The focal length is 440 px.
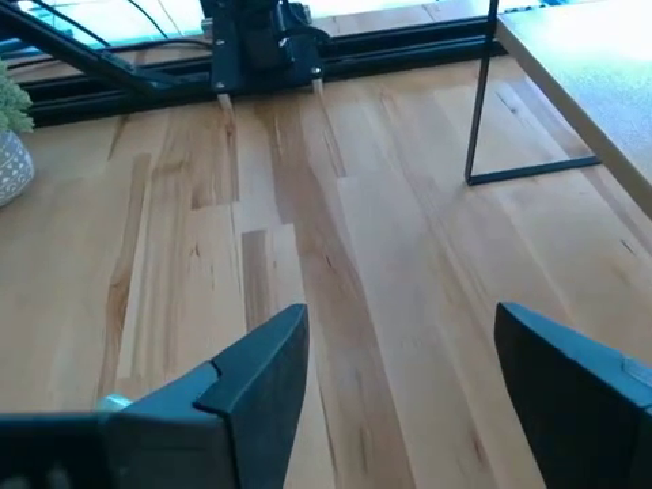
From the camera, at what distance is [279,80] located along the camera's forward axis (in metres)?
0.499

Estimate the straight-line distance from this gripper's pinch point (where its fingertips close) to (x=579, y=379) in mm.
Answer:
45

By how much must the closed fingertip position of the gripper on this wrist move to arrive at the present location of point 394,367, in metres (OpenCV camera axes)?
(0.024, 0.062, 0.179)

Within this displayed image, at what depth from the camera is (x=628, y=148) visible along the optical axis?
0.184 m

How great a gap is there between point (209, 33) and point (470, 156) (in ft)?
1.433

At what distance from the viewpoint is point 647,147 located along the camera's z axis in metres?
0.183

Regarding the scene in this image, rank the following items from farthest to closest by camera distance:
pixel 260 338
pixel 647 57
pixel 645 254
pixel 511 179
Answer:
pixel 511 179 > pixel 645 254 > pixel 647 57 > pixel 260 338

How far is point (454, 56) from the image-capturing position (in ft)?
1.737

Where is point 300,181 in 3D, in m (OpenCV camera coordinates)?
(-0.022, -0.059, 0.417)

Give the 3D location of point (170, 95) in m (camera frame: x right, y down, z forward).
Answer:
(-0.175, -0.169, 0.518)

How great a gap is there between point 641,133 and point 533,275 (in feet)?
0.492

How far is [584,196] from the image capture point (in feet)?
1.200

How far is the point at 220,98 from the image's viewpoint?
1.646 ft

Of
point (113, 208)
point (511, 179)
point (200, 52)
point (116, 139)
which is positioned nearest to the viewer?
point (511, 179)

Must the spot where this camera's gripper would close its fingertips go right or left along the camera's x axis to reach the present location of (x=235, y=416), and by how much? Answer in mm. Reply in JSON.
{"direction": "left", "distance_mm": 33}

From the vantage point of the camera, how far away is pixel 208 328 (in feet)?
1.061

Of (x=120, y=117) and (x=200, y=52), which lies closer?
(x=120, y=117)

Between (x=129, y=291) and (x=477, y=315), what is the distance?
263 mm

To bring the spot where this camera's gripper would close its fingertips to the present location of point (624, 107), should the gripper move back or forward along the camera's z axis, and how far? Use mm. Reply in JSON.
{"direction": "forward", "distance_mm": 96}

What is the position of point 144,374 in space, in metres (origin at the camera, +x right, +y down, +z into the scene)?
(-0.120, 0.087, 0.306)

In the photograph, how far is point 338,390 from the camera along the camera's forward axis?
0.922ft

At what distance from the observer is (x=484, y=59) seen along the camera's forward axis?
0.308m

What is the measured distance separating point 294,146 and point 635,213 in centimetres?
32.0

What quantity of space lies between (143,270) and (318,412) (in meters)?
0.188

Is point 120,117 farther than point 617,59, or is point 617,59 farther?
point 120,117

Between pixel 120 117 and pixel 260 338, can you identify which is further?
pixel 120 117

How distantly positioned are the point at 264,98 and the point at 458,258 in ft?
1.017
